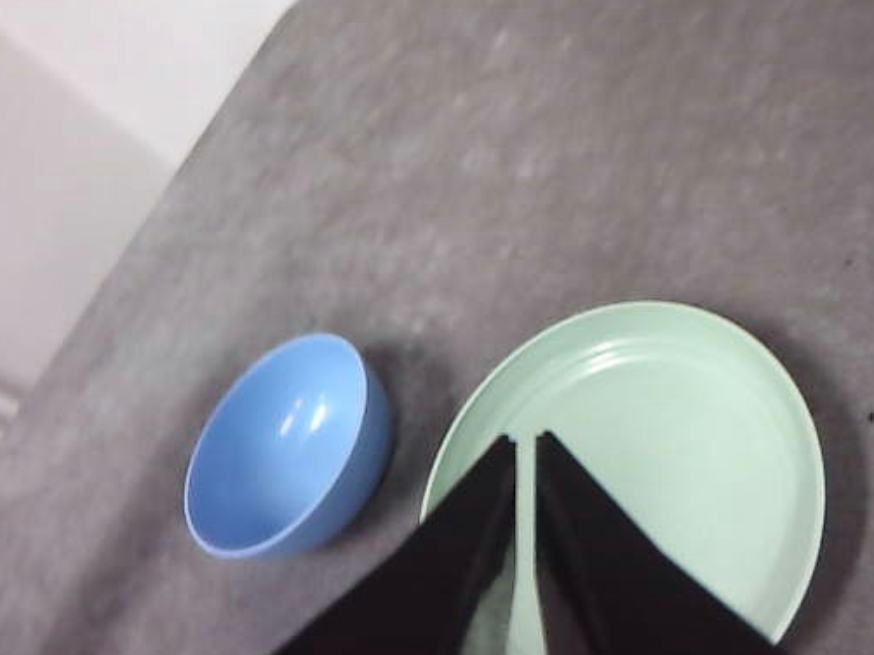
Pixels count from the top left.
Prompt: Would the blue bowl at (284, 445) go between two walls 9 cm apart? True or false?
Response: false

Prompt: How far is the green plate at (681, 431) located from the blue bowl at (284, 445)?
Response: 26.5 cm

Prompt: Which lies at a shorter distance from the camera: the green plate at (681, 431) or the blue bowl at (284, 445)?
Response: the green plate

